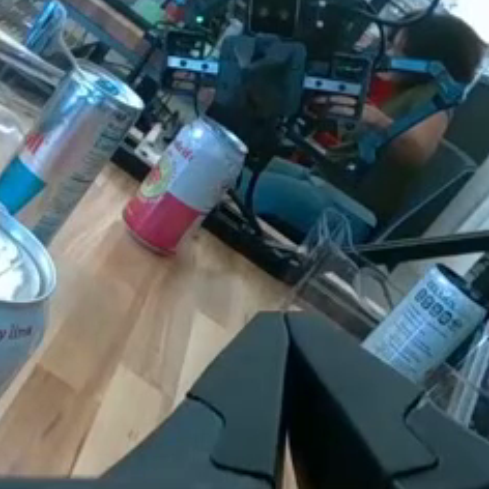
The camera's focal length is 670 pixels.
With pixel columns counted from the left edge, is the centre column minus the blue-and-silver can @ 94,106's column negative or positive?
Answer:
positive
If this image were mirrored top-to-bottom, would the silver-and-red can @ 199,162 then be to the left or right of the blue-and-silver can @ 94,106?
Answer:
right
